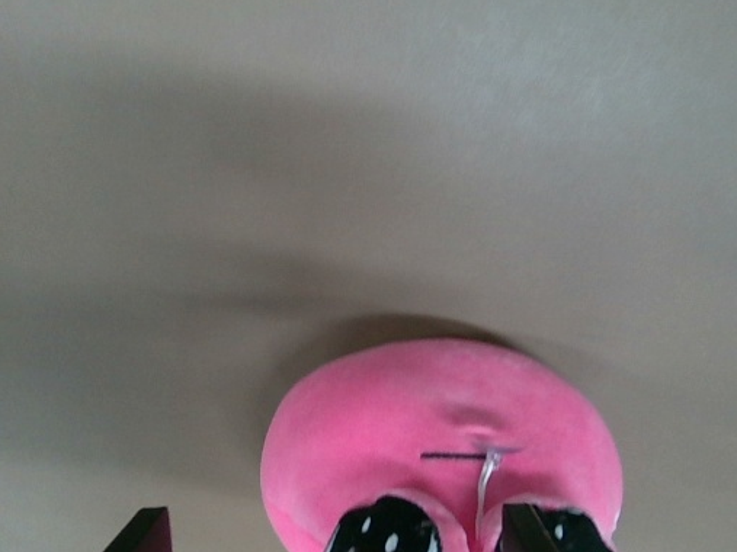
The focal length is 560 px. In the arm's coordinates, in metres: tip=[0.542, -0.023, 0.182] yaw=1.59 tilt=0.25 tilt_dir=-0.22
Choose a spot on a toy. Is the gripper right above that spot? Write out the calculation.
Toy: at (444, 488)
Going straight down, the gripper lands at: (371, 300)
Offset right in the image: about 0.035 m
Offset up in the image: about -0.034 m
Image right, in the arm's axes = (cos(yaw), sin(yaw)) = (cos(1.59), sin(1.59)) = (-0.019, 1.000)
Image up, in the arm's axes = (-sin(yaw), cos(yaw)) = (-1.000, -0.019)
Move = offset right * image right + offset up * image up = 0.035 * (-0.019, 1.000) + (-0.034) * (-1.000, -0.019) = (0.033, 0.036) m
Target = tip + move = (0.542, -0.023) + (0.033, 0.036) = (0.575, 0.013) m
Distance to move = sqrt(0.033^2 + 0.036^2) = 0.049 m
Lined up (within 0.02 m)? 0.049 >= 0.02, so no
